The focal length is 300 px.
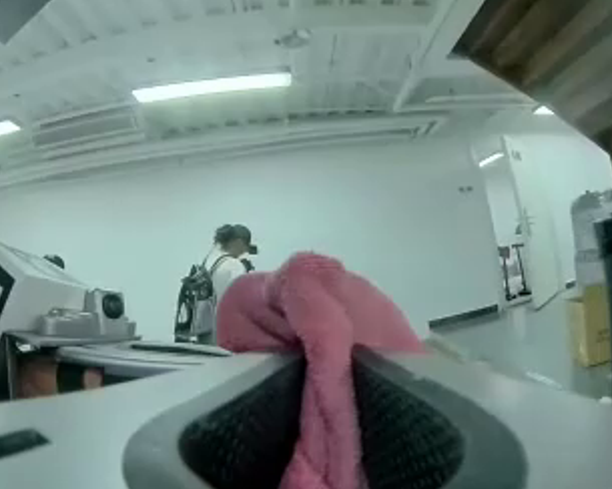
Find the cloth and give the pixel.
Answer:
[301, 307]

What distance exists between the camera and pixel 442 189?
3.35 metres

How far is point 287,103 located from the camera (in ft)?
9.88

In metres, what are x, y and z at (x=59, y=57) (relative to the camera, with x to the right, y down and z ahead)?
(-1.920, -1.347, 1.685)

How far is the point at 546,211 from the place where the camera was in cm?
311.7

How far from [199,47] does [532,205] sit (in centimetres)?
382.0

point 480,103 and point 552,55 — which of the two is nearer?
point 552,55

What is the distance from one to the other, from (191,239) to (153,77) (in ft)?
5.54

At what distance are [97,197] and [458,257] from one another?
4.31 metres

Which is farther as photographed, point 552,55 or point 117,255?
point 117,255

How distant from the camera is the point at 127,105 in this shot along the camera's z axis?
8.004 feet

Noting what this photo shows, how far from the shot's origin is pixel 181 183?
3.25 metres

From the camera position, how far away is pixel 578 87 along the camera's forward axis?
1.71 metres

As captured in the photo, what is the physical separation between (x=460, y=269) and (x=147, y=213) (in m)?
3.63

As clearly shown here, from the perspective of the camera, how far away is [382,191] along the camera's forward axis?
3325 mm

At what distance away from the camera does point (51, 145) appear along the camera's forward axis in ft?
8.89

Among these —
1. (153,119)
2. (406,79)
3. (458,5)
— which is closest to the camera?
(458,5)

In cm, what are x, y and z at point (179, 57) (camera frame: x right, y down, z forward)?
(-103.7, -146.5, 205.1)
